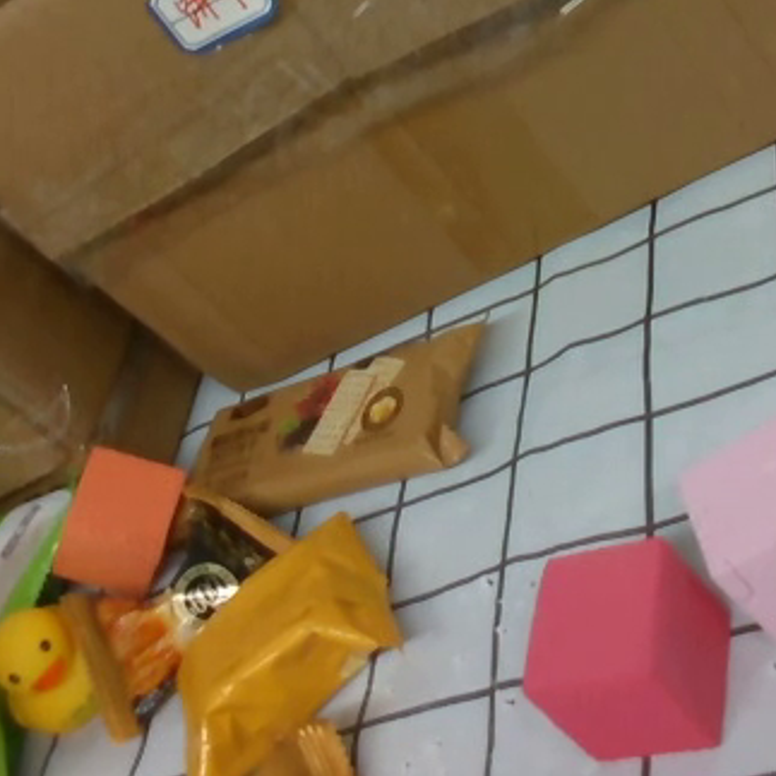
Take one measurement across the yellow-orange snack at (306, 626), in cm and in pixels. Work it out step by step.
Real size ≈ 7.2 cm
Opposite edges: (187, 731), (375, 566)
Size in pixels = sqrt((375 - 187)^2 + (731 - 566)^2) = 250 px
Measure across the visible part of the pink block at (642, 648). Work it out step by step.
Real size ≈ 5.0 cm
Opposite edges: (529, 648), (726, 648)
Size in pixels = 726 - 529 = 197 px
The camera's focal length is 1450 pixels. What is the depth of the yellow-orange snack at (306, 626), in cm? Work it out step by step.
Distance = focal length * real size / size in pixels = 1450 * 7.2 / 250 = 41.8 cm
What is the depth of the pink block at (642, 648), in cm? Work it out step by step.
Distance = focal length * real size / size in pixels = 1450 * 5.0 / 197 = 36.8 cm
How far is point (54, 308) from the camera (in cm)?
55.6
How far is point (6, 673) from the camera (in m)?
0.497
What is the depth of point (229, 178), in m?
0.504
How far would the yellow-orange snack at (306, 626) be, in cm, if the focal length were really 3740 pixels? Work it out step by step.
Distance = focal length * real size / size in pixels = 3740 * 7.2 / 250 = 107.7 cm
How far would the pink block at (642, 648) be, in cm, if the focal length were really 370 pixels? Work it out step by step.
Distance = focal length * real size / size in pixels = 370 * 5.0 / 197 = 9.4 cm
